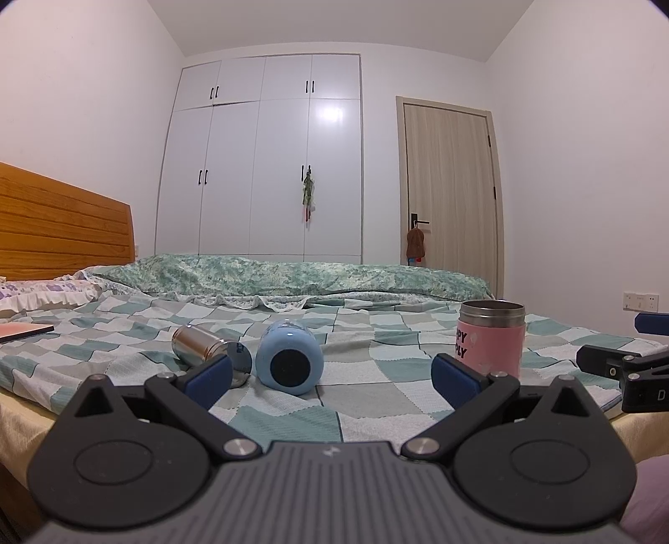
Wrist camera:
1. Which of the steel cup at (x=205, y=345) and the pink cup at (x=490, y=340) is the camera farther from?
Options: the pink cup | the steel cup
the steel cup
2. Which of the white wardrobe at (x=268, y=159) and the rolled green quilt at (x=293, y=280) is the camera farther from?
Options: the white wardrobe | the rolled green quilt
the white wardrobe
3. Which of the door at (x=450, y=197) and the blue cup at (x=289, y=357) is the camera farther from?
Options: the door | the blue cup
the door
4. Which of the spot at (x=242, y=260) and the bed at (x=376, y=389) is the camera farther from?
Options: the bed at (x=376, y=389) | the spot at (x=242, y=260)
the spot at (x=242, y=260)
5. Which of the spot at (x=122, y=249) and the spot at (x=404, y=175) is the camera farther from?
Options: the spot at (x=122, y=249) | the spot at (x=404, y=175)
the spot at (x=404, y=175)
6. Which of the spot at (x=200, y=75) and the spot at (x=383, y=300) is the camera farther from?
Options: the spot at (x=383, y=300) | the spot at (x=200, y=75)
the spot at (x=200, y=75)
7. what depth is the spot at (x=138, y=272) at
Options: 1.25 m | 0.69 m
1.25 m
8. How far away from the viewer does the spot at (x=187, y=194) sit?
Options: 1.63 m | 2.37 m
2.37 m
